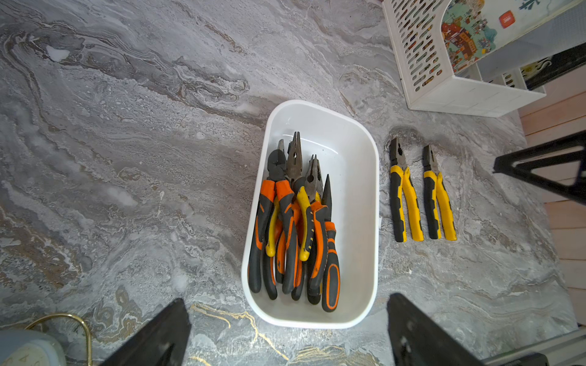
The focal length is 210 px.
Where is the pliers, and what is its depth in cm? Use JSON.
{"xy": [434, 189], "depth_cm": 37.9}
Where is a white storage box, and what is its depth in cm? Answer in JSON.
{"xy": [334, 138], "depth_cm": 31.3}
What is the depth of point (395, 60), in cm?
44.4
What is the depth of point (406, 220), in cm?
36.2
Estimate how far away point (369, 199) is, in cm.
27.3
